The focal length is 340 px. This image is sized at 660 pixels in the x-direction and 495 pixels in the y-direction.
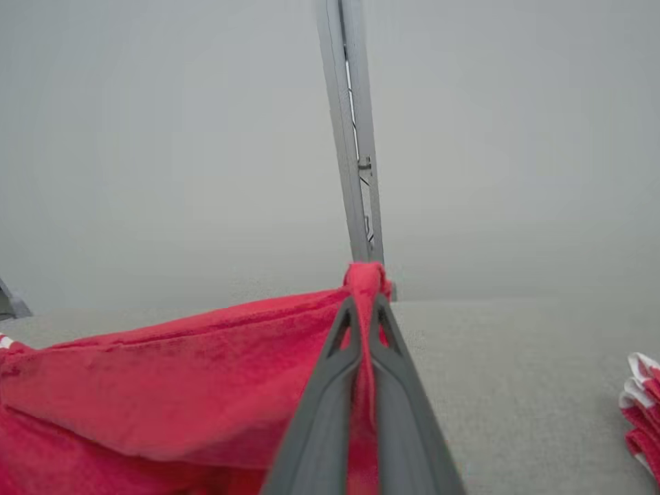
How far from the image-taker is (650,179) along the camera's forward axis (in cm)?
54.1

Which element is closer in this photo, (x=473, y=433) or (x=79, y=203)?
(x=473, y=433)

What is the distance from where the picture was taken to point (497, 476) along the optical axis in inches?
8.32

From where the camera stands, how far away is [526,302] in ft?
1.290

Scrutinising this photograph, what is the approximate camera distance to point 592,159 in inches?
21.72

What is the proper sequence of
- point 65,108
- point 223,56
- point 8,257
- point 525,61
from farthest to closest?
point 8,257
point 65,108
point 223,56
point 525,61

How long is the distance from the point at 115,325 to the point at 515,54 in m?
0.710

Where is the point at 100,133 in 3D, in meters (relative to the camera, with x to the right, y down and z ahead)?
(-0.453, -0.224, 0.722)

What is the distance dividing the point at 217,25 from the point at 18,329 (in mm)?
567

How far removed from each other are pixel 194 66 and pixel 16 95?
39.6 centimetres

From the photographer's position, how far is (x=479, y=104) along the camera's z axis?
0.562 m

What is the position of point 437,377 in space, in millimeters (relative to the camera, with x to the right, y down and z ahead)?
(99, 121, 301)

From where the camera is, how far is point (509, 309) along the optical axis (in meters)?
0.383

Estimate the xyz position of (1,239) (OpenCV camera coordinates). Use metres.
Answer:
(-0.834, -0.019, 0.908)

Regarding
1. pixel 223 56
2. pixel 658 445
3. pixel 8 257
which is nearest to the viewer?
pixel 658 445

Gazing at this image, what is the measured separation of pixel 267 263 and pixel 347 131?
338 mm

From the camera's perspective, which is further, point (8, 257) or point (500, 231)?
point (8, 257)

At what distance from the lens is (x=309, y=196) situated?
0.692m

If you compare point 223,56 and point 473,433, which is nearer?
point 473,433

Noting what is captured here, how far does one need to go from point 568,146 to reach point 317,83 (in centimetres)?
44.0

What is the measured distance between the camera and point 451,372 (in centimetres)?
30.3

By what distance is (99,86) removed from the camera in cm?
68.0

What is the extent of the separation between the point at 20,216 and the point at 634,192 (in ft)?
4.311
